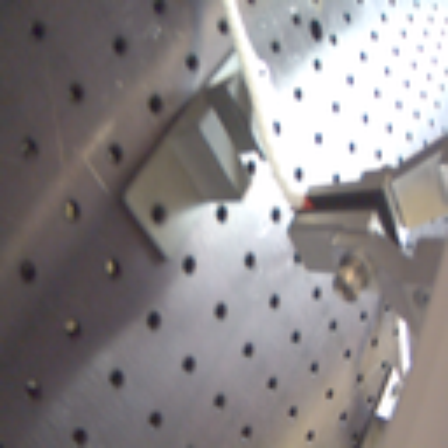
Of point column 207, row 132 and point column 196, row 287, point column 196, row 287 is lower.
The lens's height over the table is 141 mm.
